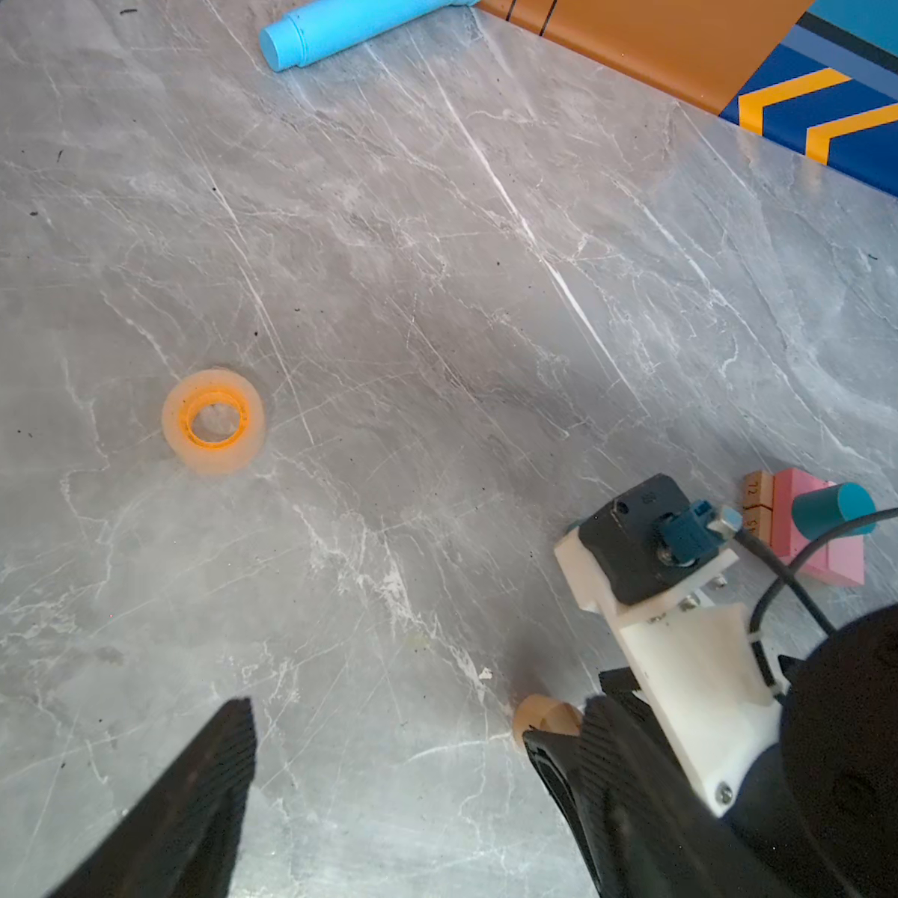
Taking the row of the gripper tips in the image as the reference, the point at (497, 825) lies below it.
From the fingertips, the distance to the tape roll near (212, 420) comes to 23.4 cm.
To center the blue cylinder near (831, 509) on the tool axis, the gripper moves 25.5 cm right and 8.5 cm down.
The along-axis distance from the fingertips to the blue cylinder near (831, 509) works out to 19.2 cm.
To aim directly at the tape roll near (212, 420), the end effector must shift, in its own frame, down.
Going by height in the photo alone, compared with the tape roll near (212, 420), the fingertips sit lower.
